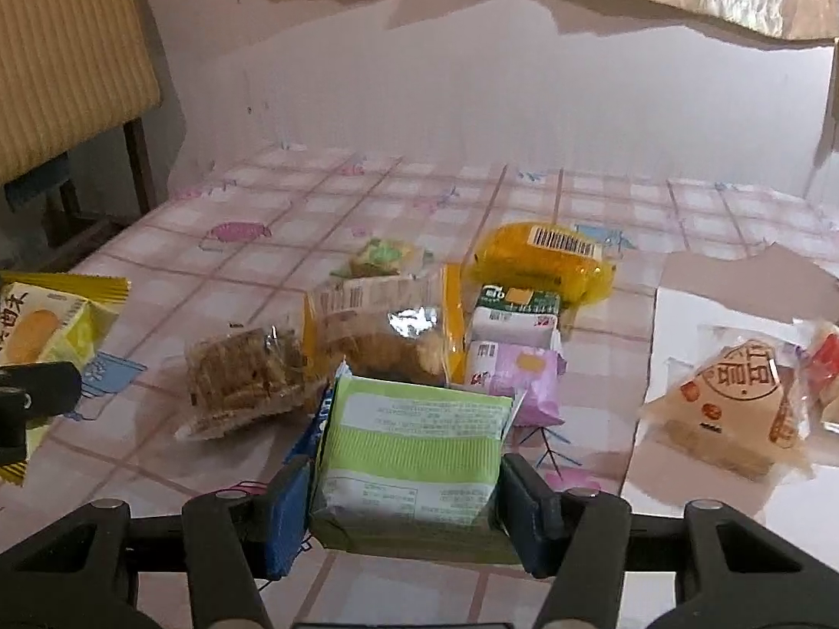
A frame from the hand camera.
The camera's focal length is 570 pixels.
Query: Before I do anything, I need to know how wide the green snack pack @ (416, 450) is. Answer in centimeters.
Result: About 4.1 cm
